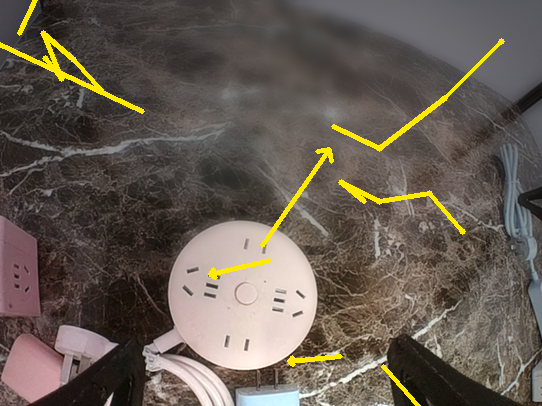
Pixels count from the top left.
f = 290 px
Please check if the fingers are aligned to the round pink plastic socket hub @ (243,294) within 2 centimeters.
no
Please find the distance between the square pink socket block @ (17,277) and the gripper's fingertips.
16.5 centimeters
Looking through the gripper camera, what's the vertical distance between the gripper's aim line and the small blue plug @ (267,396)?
9.3 centimeters down
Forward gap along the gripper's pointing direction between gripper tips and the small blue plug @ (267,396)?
3.4 centimeters
